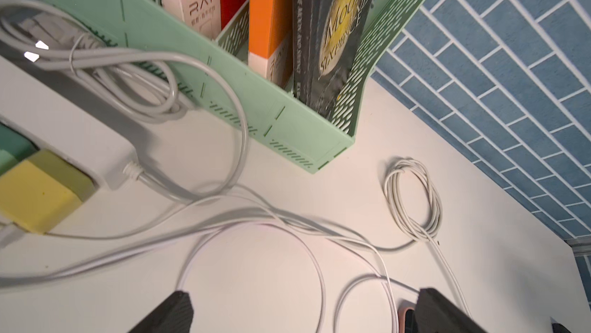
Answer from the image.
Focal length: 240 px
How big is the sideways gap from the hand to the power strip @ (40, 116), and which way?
7.4 in to the left
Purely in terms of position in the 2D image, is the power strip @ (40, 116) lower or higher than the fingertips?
higher
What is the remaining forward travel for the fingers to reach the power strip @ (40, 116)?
3.9 in
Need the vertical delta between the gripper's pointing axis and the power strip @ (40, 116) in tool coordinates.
1.3 in up
